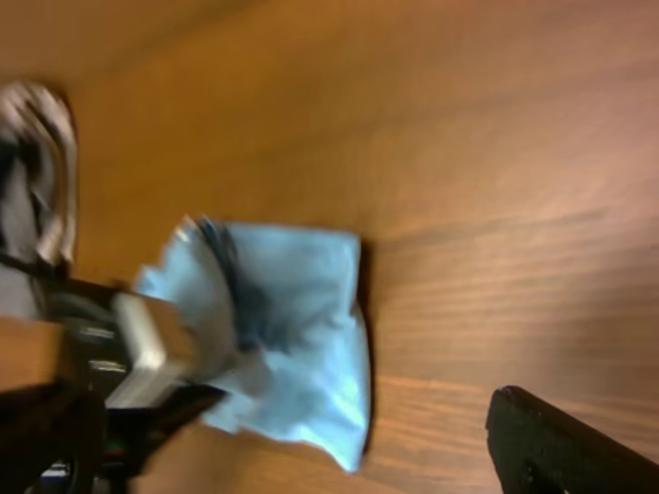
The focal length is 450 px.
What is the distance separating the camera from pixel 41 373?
64.6 cm

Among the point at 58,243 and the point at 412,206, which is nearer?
the point at 412,206

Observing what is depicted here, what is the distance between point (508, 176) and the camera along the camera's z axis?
0.325m

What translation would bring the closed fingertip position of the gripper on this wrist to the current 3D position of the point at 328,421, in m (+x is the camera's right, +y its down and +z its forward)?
(0.007, 0.111, 0.277)

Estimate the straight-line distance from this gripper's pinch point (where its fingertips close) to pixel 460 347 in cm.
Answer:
27.1

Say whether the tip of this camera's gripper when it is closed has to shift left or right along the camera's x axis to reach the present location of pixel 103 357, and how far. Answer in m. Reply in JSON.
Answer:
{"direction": "left", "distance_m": 0.099}

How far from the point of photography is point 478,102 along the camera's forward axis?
0.336 metres

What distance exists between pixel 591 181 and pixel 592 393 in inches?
5.39

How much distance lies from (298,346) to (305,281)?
5.7 centimetres

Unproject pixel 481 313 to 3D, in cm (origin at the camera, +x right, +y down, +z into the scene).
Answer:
(11.0, 4.9, 33.4)

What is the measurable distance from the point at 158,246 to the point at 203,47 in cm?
23.1

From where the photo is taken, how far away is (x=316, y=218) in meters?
0.404

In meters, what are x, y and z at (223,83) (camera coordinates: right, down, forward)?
(-0.113, -0.174, 0.463)

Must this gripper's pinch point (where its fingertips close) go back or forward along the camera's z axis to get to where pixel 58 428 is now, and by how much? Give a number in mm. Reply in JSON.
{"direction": "back", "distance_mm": 20}

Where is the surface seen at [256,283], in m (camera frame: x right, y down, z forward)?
(-0.069, 0.034, 0.413)

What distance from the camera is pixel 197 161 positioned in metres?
0.482

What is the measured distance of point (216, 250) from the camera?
1.333 feet

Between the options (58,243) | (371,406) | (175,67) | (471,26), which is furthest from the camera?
(58,243)

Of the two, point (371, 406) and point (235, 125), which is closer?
point (371, 406)

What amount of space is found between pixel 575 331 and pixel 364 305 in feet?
0.502

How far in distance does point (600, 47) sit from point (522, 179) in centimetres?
9.4

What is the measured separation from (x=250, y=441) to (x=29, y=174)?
17.04 inches

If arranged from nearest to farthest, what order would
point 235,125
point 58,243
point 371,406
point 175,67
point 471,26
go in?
1. point 471,26
2. point 371,406
3. point 235,125
4. point 175,67
5. point 58,243

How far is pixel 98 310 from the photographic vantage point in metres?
0.206

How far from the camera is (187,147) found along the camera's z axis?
0.489m

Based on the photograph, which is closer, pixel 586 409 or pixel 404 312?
pixel 586 409

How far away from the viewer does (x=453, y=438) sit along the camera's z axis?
0.343 metres
